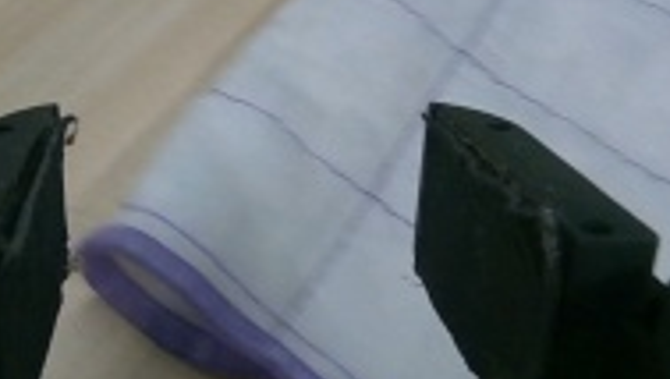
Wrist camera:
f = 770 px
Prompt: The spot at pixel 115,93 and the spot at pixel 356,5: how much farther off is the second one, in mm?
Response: roughly 25 mm

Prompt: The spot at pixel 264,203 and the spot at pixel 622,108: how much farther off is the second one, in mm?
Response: roughly 34 mm

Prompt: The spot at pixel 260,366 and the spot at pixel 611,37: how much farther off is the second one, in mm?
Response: roughly 61 mm

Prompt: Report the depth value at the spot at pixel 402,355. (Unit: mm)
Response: roughly 157 mm

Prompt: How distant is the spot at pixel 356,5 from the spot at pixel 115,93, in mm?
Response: roughly 65 mm

